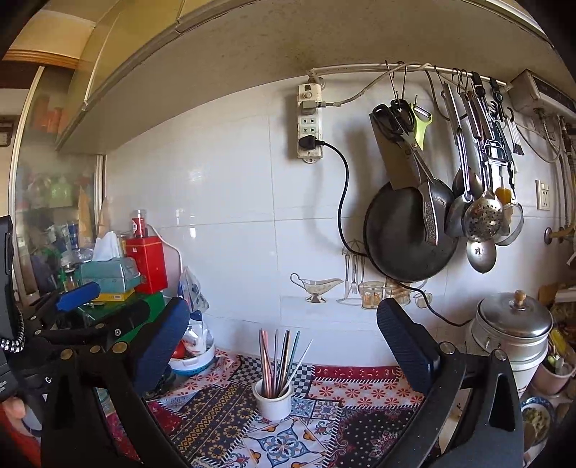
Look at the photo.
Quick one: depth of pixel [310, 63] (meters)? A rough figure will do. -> 0.40 metres
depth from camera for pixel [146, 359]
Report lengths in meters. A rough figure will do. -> 0.07 metres
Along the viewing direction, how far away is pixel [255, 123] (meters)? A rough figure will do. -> 0.54 metres
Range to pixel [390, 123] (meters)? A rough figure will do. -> 0.35 metres
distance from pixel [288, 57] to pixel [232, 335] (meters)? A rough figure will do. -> 0.79 metres
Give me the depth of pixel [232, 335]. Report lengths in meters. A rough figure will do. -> 0.66 metres
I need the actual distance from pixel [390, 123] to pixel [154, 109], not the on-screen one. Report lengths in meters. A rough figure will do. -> 0.66 metres
